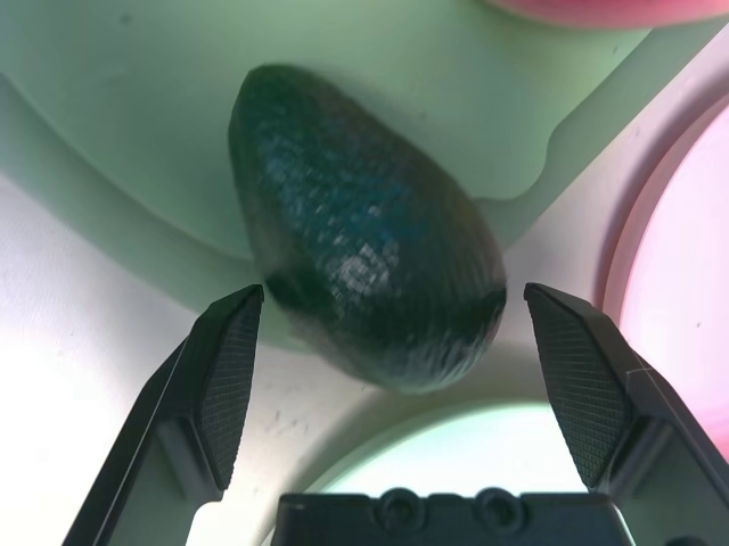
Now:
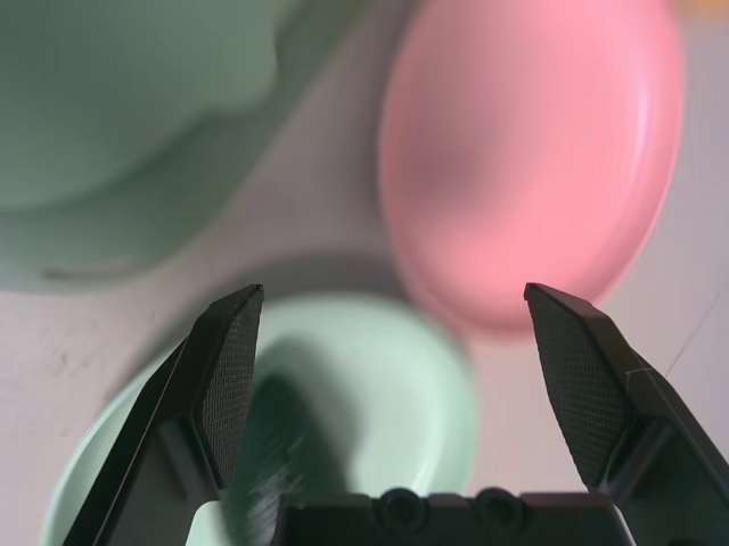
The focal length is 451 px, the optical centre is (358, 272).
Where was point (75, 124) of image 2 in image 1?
hidden
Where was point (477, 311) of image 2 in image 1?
hidden
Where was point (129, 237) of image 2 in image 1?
hidden
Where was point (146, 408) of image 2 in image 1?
on the gripper
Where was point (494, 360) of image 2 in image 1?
hidden
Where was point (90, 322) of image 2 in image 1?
[309, 384]
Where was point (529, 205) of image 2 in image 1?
out of view
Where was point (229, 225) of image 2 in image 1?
hidden
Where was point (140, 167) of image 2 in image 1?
hidden
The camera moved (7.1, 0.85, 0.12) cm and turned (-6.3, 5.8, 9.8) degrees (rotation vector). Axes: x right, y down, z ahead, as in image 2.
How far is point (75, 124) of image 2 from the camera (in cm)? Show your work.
In image 1: hidden, so can't triangulate
Depth by eye ≈ 14.9 cm
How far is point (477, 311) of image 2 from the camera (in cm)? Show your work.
In image 1: hidden, so can't triangulate
Depth by eye ≈ 23.3 cm
